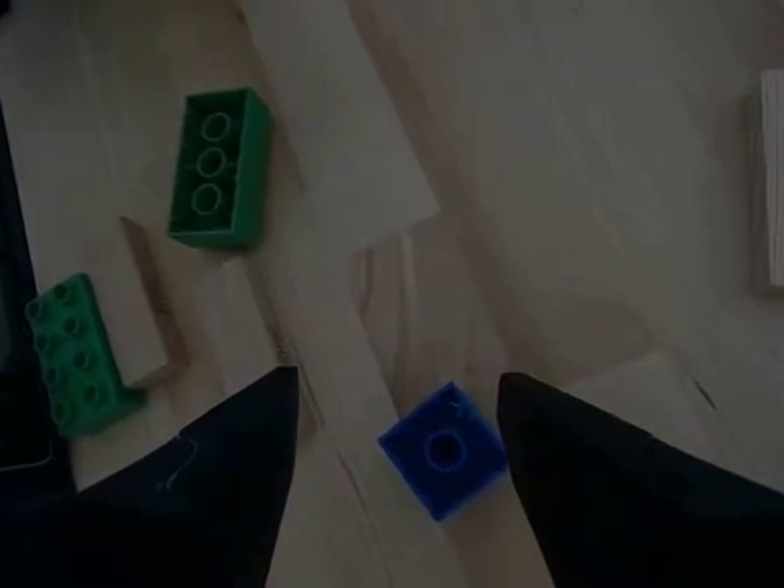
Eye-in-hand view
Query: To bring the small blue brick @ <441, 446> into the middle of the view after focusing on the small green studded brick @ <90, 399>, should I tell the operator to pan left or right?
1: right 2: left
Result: 1: right
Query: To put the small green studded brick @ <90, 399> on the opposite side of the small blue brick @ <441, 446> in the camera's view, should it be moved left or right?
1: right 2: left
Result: 1: right
